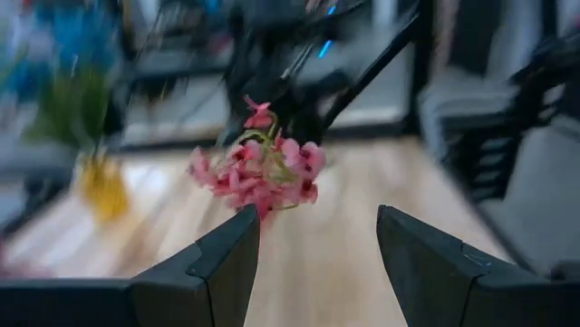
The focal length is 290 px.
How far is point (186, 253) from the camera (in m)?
0.069
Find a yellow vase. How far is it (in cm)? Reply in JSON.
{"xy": [103, 190], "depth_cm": 47.7}
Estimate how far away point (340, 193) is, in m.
0.485
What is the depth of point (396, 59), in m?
0.566
